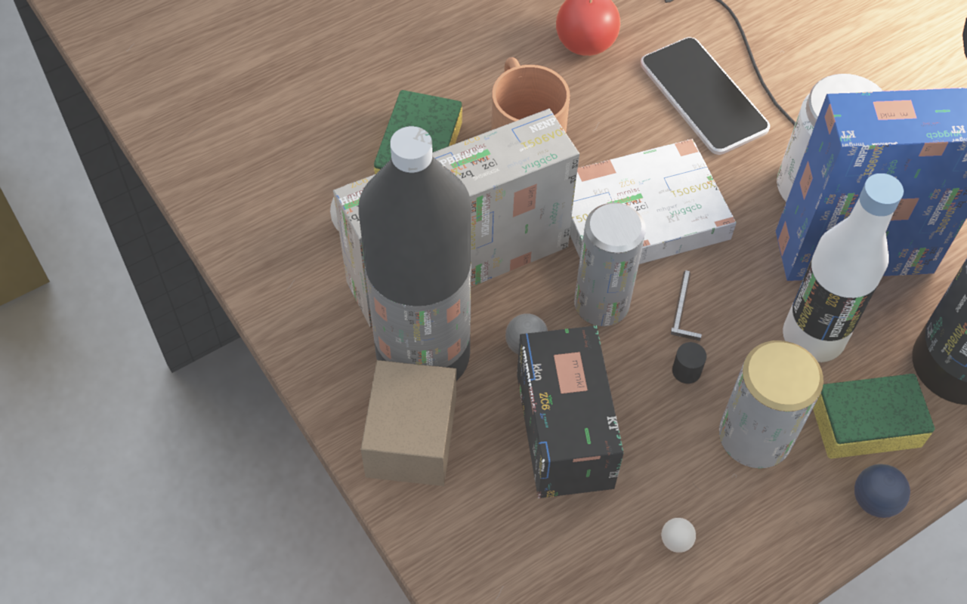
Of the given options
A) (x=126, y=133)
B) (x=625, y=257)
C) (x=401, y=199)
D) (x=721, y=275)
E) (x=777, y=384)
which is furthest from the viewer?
(x=126, y=133)

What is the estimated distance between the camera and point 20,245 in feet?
7.209

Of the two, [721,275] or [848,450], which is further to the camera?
[721,275]

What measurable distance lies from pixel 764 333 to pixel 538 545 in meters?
0.305

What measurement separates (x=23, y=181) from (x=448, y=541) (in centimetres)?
167.2

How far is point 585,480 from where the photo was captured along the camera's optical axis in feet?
3.534

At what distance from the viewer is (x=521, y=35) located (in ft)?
4.543

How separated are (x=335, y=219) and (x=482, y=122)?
0.211m

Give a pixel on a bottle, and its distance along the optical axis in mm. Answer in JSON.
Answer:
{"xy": [844, 272], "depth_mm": 1053}

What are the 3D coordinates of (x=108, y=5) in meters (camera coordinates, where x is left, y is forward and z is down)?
(0.419, 1.400, -0.331)

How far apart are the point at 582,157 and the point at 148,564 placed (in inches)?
44.90

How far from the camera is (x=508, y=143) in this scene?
111.5 cm

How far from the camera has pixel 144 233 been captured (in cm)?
189.2

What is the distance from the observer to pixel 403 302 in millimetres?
1015

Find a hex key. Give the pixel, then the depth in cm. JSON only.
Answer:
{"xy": [681, 310], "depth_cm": 119.3}

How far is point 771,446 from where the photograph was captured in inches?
42.19

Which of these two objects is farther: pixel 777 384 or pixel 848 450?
pixel 848 450

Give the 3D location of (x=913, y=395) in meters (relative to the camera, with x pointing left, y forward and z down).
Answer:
(-0.383, 1.114, 0.083)

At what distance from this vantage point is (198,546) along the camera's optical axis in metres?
2.055
